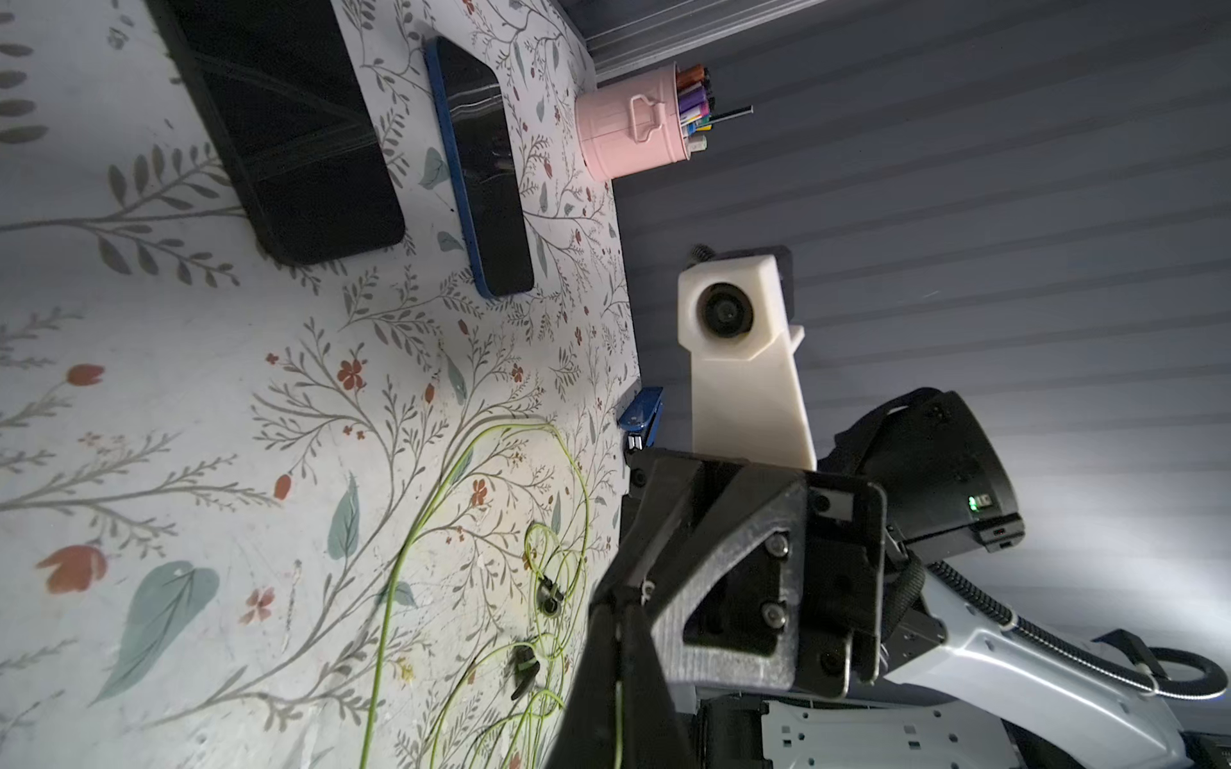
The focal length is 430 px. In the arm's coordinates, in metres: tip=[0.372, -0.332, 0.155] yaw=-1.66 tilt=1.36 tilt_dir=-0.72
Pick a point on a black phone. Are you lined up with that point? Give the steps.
Black phone: at (263, 62)
Going straight down, the gripper lands at: (210, 621)
Error right in the image: about -0.053 m, ignoring height (the point only appears right of the landing spot because of the viewpoint)
Error up in the image: about 0.178 m
Image right, in the arm's axes = (cos(yaw), sin(yaw)) = (cos(-1.66), sin(-1.66)) = (-0.089, -0.996)
Image up, in the arm's axes = (-sin(yaw), cos(yaw)) = (0.996, -0.089)
Move = error right * image right + error up * image up = -0.053 * (-0.089, -0.996) + 0.178 * (0.996, -0.089) = (0.182, 0.037) m
New position = tip + move = (0.372, -0.332) + (0.182, 0.037) = (0.554, -0.295) m
Length of the move = sqrt(0.182^2 + 0.037^2) = 0.186 m
Lined up (within 0.02 m)? 0.186 >= 0.02, so no
